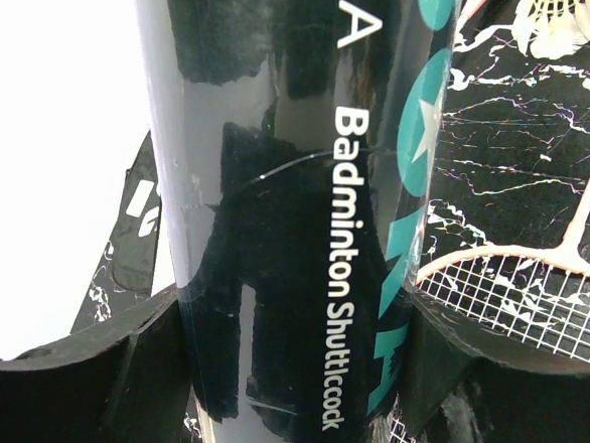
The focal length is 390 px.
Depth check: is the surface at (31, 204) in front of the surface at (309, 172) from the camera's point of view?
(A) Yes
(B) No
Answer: B
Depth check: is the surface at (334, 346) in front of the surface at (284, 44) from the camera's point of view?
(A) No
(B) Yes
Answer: A
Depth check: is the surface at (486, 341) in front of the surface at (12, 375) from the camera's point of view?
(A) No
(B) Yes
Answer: A
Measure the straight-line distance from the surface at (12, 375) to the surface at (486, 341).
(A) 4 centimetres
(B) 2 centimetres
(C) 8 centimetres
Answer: C
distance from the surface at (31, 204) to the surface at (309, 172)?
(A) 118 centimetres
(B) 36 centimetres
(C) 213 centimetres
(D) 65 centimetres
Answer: D
